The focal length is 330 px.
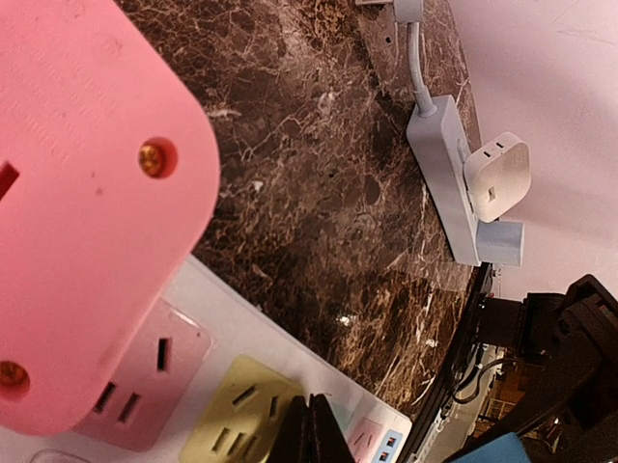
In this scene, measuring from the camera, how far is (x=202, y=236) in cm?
10.1

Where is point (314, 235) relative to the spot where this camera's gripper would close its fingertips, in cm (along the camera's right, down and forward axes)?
(0.3, -5.3, 4.9)

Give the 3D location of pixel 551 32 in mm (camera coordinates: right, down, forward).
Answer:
(325, -259, 286)

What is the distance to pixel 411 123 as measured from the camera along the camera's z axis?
20.0cm

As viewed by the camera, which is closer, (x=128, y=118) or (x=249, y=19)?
(x=128, y=118)

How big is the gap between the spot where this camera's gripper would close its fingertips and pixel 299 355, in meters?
0.018

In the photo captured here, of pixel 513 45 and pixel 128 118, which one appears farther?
pixel 513 45

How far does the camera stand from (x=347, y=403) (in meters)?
0.117

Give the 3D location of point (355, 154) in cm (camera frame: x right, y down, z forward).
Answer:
(2.7, -3.9, 16.1)

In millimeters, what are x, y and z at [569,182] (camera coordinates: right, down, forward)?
(424, -79, 400)

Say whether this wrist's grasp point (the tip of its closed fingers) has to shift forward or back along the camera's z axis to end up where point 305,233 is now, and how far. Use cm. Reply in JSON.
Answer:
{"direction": "forward", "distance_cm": 4.5}

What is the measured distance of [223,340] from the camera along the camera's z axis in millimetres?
73

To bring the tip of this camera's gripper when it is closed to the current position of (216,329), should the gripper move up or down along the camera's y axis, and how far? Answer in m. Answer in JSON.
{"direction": "up", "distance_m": 0.032}

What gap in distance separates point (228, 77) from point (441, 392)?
15.22 inches

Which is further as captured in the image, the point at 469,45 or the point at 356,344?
the point at 469,45

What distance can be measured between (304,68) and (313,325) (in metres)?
0.113

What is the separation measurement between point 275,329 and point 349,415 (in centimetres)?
6.4

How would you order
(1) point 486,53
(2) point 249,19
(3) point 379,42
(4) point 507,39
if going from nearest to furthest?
1. (2) point 249,19
2. (3) point 379,42
3. (4) point 507,39
4. (1) point 486,53

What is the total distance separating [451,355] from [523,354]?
9.3 centimetres

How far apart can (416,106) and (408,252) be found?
0.329ft

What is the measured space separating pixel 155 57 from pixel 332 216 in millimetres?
118

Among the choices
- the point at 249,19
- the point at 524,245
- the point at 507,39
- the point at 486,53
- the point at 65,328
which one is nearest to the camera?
the point at 65,328

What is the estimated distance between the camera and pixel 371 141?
0.562ft

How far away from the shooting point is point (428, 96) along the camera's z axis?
0.186 metres

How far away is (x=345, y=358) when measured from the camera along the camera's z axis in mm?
169

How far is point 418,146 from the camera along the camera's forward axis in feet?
0.664

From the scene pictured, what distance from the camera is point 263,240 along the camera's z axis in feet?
0.395
